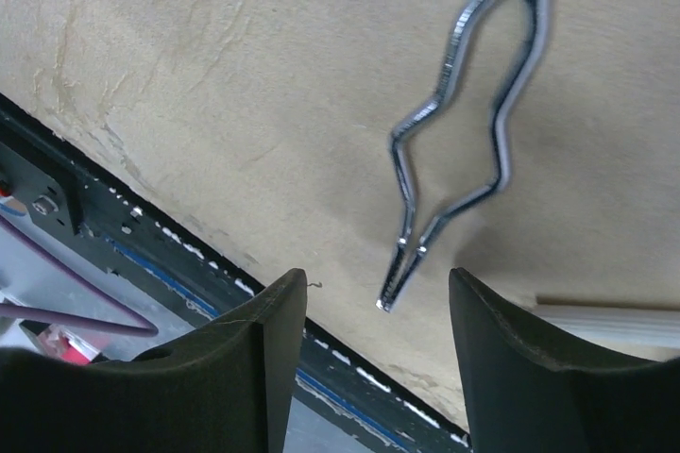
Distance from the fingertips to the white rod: 0.084 meters.
